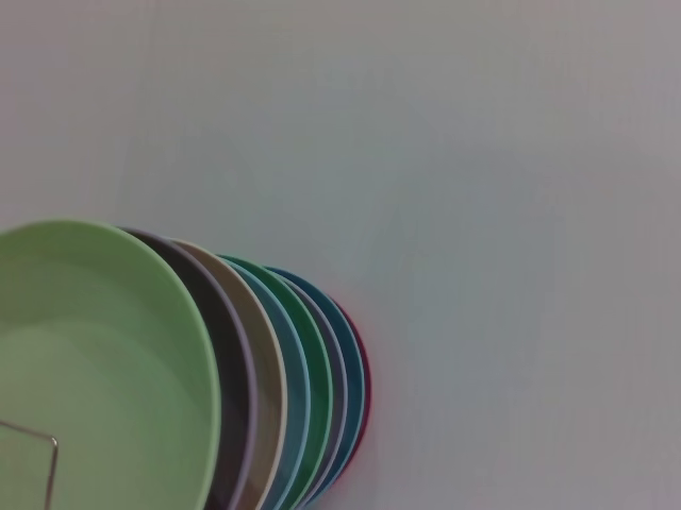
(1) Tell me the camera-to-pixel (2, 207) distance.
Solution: 27.3 inches
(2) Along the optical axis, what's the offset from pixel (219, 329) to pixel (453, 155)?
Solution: 7.8 inches
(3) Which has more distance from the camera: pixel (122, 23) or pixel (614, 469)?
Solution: pixel (122, 23)
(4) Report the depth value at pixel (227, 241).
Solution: 23.6 inches
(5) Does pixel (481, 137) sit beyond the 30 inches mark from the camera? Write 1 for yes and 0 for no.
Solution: 0
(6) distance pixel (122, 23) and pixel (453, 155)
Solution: 14.9 inches
